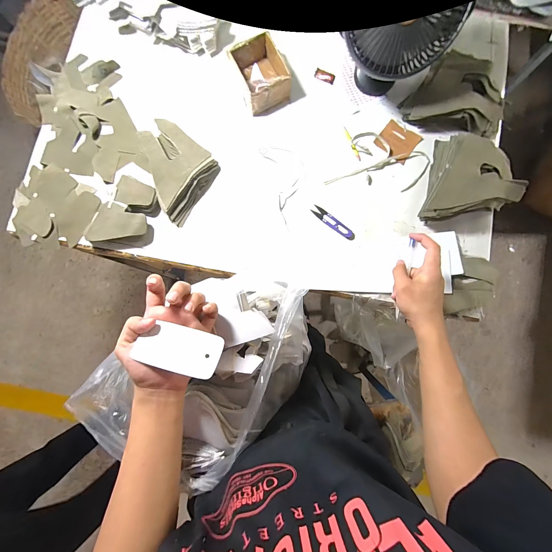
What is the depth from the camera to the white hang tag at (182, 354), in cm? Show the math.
Edges: (136, 339), (219, 361)
True size across the view ≈ 10.4 cm
Size in pixels = sqrt((219 - 136)^2 + (361 - 339)^2) = 86 px
Focal length ≈ 260 px
Distance from the camera = focal length * true size / size in pixels = 260 * 10.4 / 86 = 31.4 cm
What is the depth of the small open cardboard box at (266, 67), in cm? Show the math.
Edges: (246, 39), (276, 107)
True size across the view ≈ 16.5 cm
Size in pixels = sqrt((276 - 246)^2 + (107 - 39)^2) = 74 px
Distance from the camera = focal length * true size / size in pixels = 260 * 16.5 / 74 = 58.0 cm
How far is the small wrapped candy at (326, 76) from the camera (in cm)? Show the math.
Edges: (315, 72), (334, 80)
True size across the view ≈ 4.9 cm
Size in pixels = sqrt((334 - 315)^2 + (80 - 72)^2) = 21 px
Distance from the camera = focal length * true size / size in pixels = 260 * 4.9 / 21 = 60.7 cm
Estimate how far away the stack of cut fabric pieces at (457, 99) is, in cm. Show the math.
Edges: (398, 106), (503, 106)
True size across the view ≈ 22.2 cm
Size in pixels = 503 - 398 = 105 px
Distance from the camera = focal length * true size / size in pixels = 260 * 22.2 / 105 = 55.0 cm
